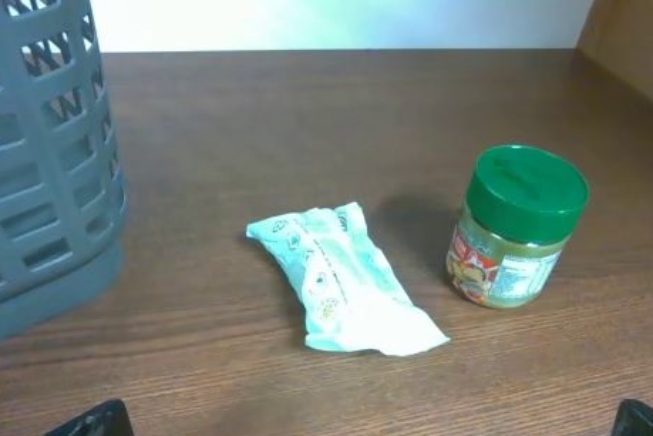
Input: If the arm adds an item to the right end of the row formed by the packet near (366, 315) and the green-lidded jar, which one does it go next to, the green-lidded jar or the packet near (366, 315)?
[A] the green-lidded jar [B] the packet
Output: [A] the green-lidded jar
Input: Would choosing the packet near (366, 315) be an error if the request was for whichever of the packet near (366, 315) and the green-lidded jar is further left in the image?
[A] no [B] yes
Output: [A] no
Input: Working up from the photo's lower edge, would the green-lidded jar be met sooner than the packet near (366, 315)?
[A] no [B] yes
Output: [A] no
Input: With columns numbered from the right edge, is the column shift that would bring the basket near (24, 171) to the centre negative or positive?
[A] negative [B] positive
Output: [A] negative
